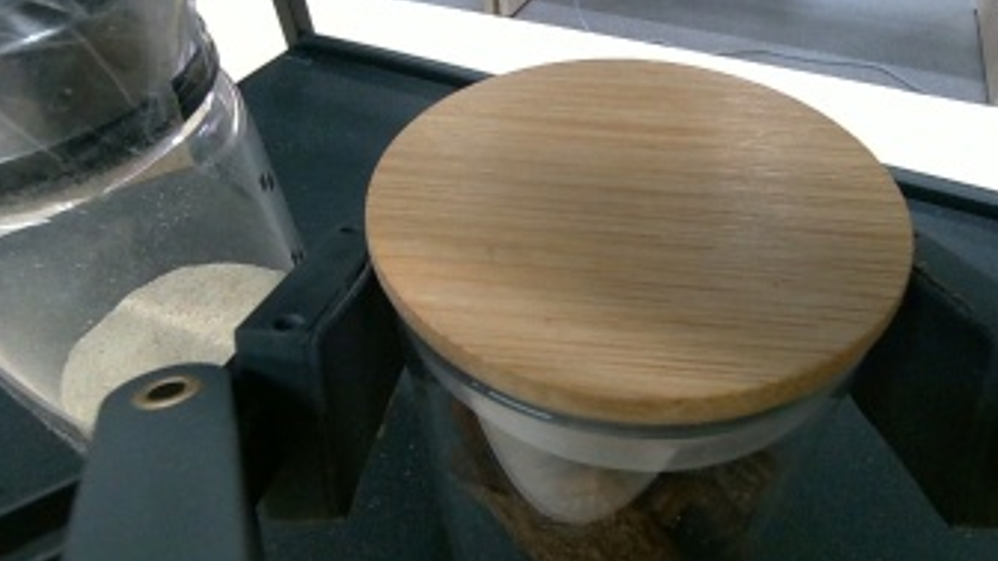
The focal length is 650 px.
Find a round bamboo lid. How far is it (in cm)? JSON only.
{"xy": [640, 230], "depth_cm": 6.8}
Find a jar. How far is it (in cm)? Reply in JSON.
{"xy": [114, 244], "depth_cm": 9.5}
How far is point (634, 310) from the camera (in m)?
0.061
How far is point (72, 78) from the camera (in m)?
0.081
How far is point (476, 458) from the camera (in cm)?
7.3
